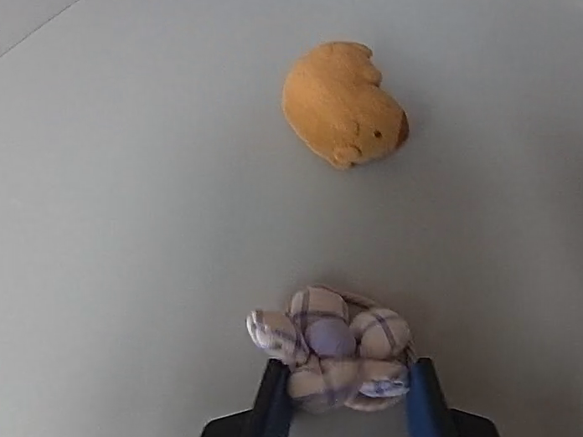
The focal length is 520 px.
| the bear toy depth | 161 millimetres |
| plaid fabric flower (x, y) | (x=328, y=352) |
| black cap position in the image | not visible |
